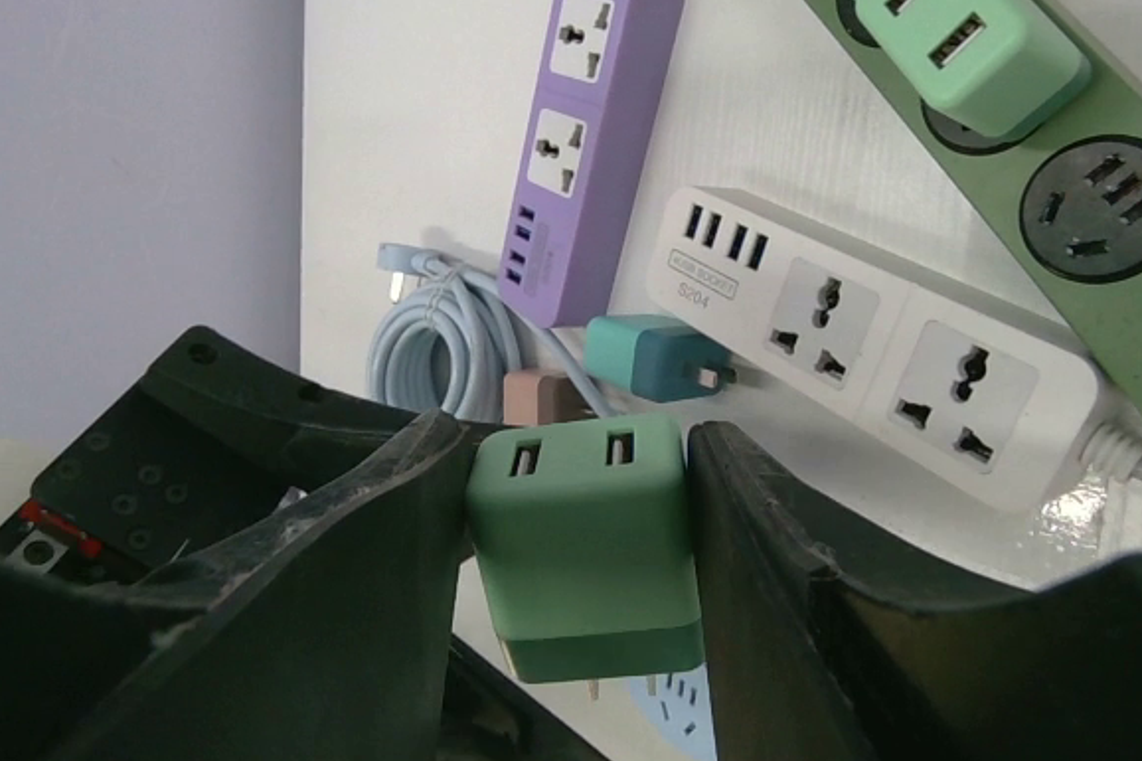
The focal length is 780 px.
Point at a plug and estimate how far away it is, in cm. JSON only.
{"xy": [573, 503], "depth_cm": 12.7}
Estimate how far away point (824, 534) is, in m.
0.088
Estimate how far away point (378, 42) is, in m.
0.521
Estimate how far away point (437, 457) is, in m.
0.117
